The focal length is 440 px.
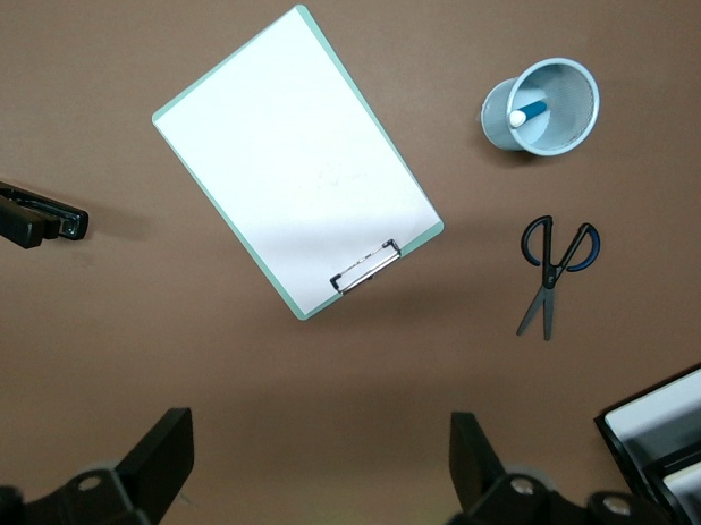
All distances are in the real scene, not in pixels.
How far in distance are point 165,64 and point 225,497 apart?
589 millimetres

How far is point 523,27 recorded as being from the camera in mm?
492

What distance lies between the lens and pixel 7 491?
106 millimetres

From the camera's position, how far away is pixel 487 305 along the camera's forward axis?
566mm

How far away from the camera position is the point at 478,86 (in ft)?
1.663

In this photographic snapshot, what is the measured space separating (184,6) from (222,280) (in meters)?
0.322

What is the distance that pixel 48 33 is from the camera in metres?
0.503

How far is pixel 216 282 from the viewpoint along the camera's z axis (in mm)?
566

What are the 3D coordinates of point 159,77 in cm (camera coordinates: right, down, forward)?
(-22.3, -21.6, 51.1)

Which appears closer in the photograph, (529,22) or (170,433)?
(170,433)

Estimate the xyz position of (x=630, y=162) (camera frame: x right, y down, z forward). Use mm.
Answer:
(338, -121, 523)

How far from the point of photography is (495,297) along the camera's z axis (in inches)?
22.17

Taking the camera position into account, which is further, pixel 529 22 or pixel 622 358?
pixel 622 358

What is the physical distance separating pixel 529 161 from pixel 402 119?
16.1cm

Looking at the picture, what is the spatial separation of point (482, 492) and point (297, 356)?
0.489m

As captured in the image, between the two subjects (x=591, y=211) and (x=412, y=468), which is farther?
(x=412, y=468)

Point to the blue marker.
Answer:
(530, 109)

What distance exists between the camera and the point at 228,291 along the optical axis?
56.8cm
